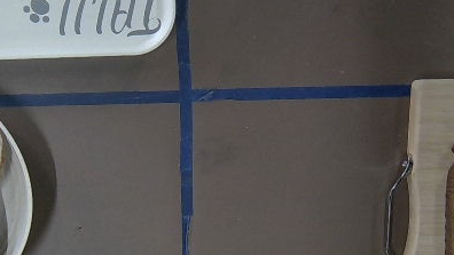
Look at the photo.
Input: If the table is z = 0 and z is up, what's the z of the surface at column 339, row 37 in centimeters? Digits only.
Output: 0.0
